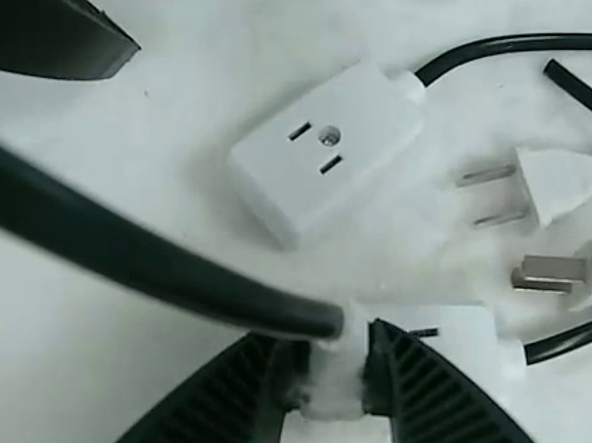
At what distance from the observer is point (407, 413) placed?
0.102 metres

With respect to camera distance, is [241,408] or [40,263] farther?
[40,263]

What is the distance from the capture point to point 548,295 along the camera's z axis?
169 millimetres

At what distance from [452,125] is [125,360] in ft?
0.374

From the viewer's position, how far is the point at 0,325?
17.2 centimetres

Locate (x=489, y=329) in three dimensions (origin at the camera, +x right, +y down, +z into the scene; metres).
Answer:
(0.047, 0.026, 0.149)

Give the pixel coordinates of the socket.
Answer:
(325, 150)

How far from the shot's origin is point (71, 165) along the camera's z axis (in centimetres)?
18.7

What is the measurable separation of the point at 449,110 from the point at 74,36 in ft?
0.349

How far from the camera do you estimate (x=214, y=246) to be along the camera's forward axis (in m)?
0.178

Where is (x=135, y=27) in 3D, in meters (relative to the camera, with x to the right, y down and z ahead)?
(-0.050, -0.061, 0.206)

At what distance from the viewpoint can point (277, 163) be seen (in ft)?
0.524

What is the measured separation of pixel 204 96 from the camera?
19.6 centimetres

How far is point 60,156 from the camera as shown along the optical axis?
18.8 cm

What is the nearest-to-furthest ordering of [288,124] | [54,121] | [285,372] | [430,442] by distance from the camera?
[430,442]
[285,372]
[288,124]
[54,121]

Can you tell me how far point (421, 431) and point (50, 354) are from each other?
0.110 metres

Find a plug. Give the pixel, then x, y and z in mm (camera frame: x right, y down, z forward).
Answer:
(560, 184), at (71, -10, 165)

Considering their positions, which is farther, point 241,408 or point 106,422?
point 106,422

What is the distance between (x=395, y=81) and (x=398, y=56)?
2.7cm
